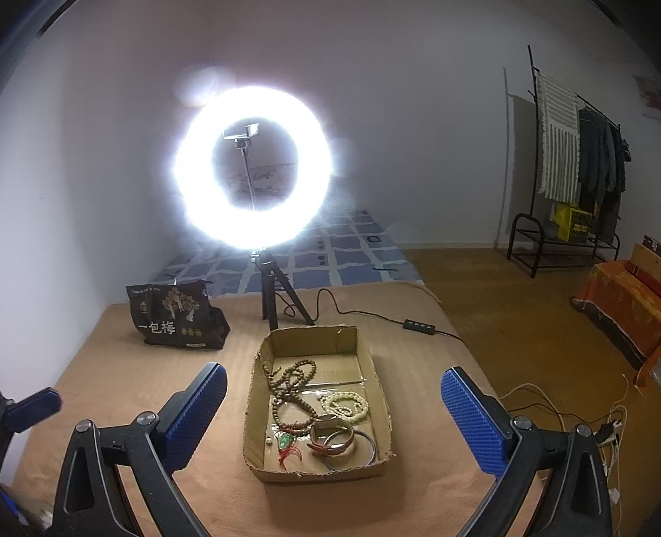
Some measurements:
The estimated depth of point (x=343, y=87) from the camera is 135 centimeters.
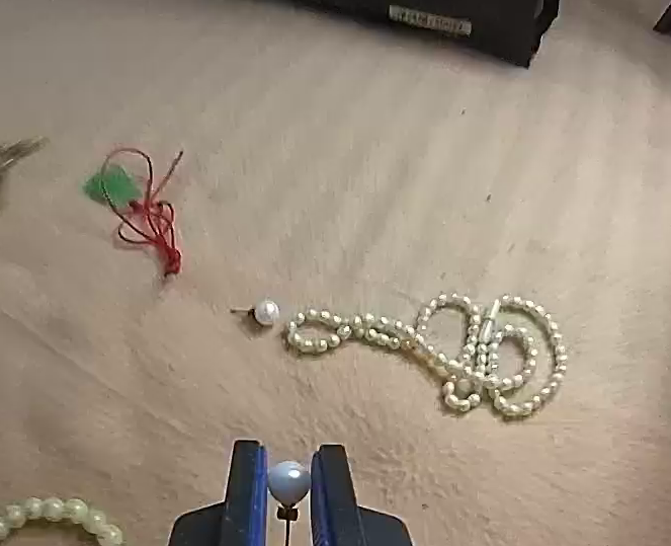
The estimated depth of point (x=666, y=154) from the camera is 27 centimeters.
